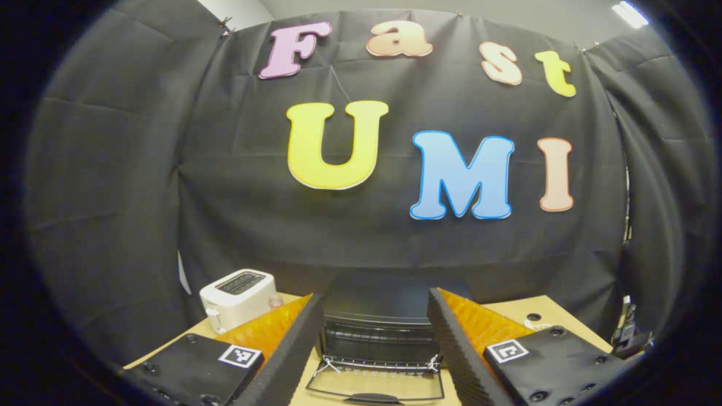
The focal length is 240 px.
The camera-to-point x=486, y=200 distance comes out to 69.8 cm.
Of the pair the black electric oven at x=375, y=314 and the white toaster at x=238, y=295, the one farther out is the white toaster.
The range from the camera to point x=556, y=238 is 66.8 cm.
